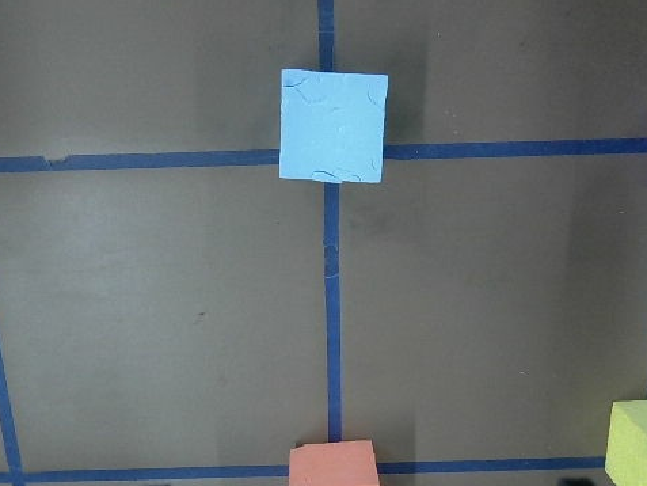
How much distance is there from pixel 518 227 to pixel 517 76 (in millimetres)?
99

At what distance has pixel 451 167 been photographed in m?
0.424

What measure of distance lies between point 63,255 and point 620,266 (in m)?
0.388

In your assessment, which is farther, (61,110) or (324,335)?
(324,335)

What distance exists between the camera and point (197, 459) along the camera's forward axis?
0.472 meters

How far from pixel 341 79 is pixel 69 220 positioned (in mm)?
211

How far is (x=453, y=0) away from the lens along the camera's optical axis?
39.9 cm

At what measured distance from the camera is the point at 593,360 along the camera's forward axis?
459 millimetres

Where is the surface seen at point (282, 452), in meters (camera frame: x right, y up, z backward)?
(-0.031, -0.159, -0.472)

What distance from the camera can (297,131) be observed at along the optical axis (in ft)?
1.172

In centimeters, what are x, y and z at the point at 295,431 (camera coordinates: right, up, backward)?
(-2.1, -14.1, -46.8)

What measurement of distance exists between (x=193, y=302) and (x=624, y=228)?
30.3 centimetres

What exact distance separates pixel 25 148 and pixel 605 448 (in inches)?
18.53

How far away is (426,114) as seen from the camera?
0.415 meters

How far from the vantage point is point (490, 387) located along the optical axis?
46.3cm

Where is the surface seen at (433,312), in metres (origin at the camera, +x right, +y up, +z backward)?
(0.078, -0.050, -0.448)

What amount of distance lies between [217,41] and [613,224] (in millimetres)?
291

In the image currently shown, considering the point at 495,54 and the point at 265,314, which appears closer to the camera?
the point at 495,54

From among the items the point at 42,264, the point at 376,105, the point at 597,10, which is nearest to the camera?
the point at 376,105

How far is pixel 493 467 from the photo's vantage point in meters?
0.478

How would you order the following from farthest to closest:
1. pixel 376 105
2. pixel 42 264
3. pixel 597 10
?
pixel 42 264 > pixel 597 10 > pixel 376 105

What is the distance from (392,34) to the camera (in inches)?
15.87

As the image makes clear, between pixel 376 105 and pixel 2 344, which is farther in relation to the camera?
pixel 2 344
